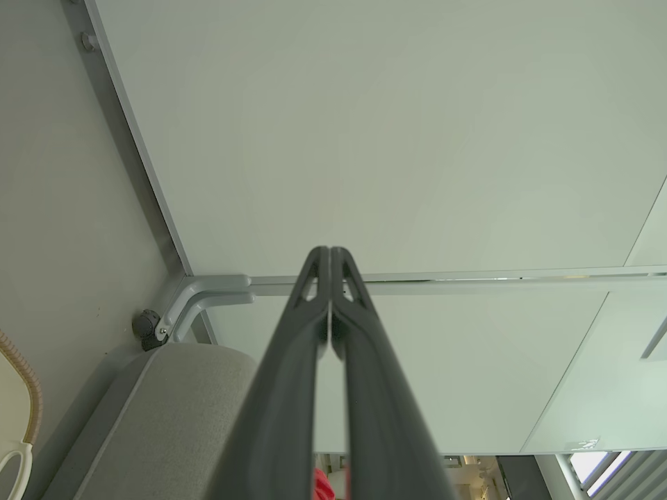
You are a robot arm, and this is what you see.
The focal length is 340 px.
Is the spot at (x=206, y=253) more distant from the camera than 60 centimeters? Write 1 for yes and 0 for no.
1
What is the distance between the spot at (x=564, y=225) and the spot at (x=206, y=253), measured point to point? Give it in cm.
89.8
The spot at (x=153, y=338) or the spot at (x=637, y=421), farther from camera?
spot at (x=637, y=421)
